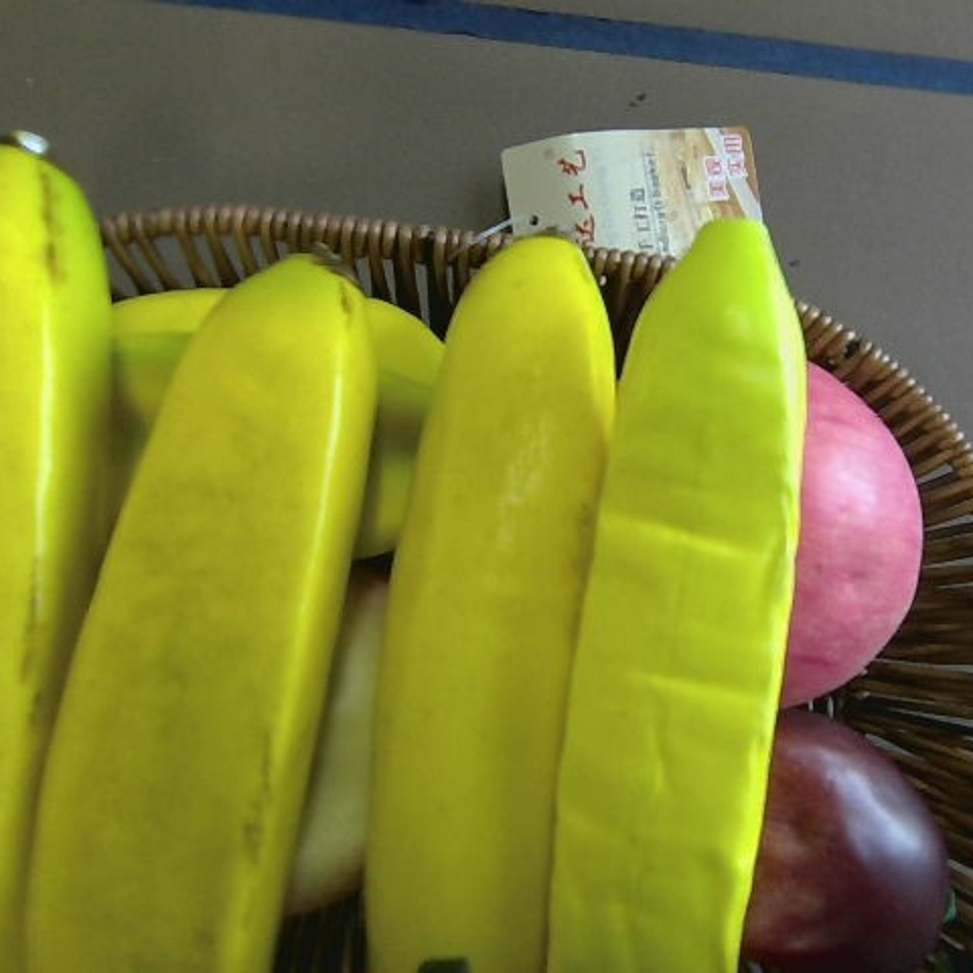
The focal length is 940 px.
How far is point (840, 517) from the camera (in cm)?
18.3
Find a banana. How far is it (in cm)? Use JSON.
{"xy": [179, 759], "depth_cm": 14.7}
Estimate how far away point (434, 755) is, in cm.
15.9
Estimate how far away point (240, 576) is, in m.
0.15
